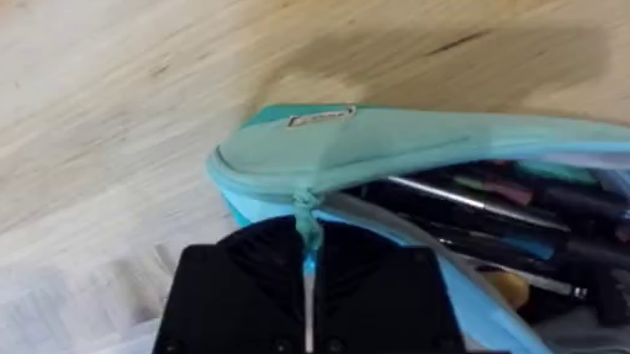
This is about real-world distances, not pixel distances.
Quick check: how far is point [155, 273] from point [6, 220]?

0.114 m

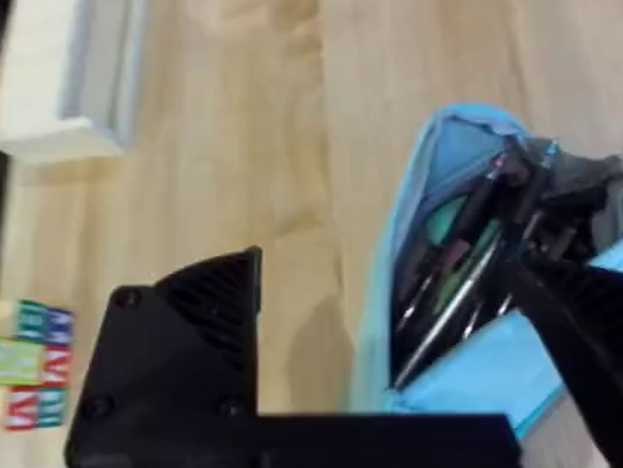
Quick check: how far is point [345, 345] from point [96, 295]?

0.212 m

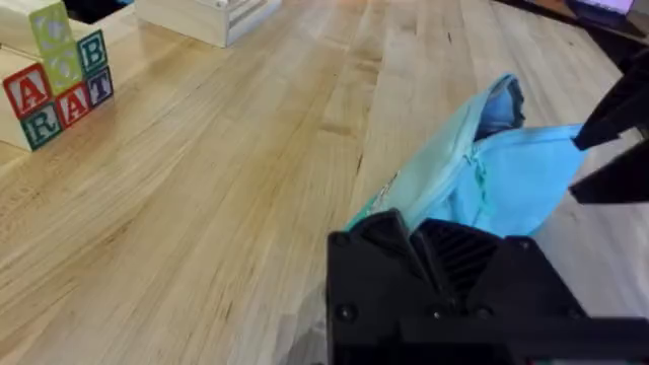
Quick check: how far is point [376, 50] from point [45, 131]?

0.403 m

